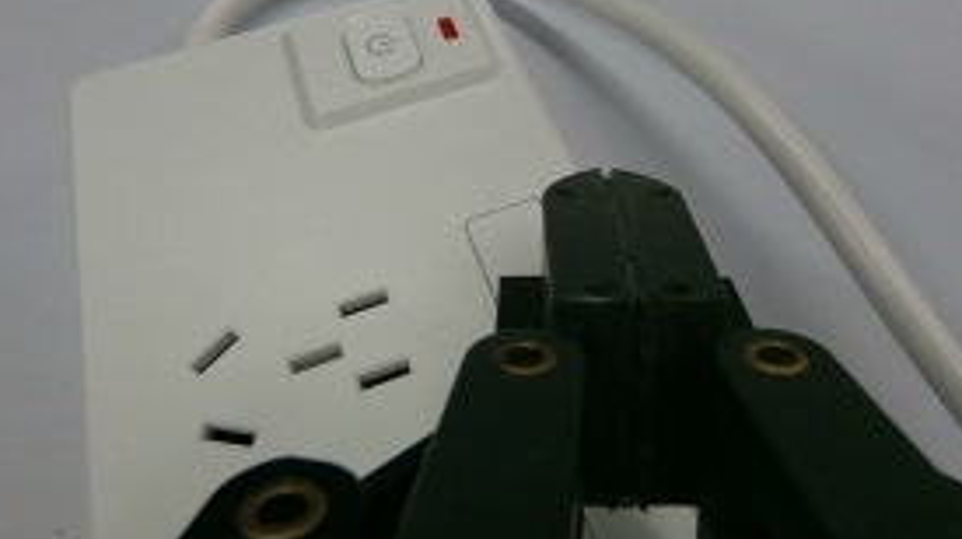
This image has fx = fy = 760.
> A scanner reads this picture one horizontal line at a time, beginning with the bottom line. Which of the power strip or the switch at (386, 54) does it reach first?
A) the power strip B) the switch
A)
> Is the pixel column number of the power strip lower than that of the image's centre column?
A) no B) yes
B)
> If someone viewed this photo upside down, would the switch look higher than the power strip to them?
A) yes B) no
B)
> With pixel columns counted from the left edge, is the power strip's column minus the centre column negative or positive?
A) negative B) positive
A)
